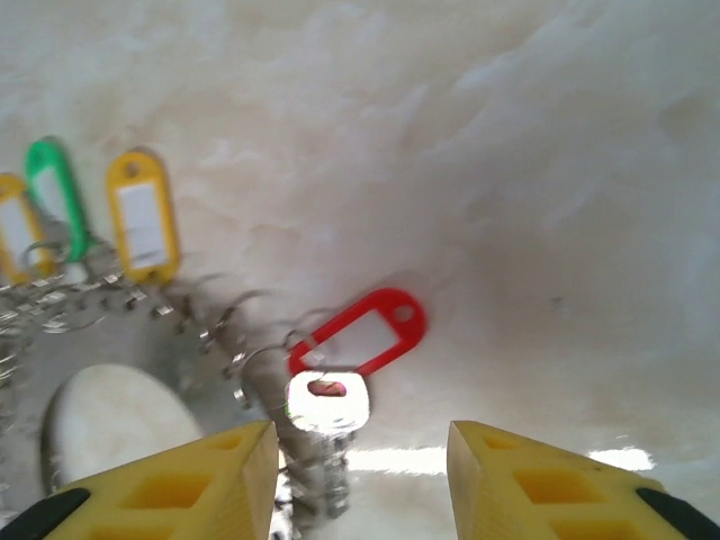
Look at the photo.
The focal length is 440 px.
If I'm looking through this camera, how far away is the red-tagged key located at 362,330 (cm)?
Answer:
14.3 cm.
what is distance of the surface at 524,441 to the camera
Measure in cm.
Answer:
7.8 cm.
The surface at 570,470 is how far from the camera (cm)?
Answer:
6.9 cm.
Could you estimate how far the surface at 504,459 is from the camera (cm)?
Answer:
7.2 cm.
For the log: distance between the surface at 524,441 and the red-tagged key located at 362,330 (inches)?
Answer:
2.8 in.
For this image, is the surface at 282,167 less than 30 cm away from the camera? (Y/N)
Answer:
Y.
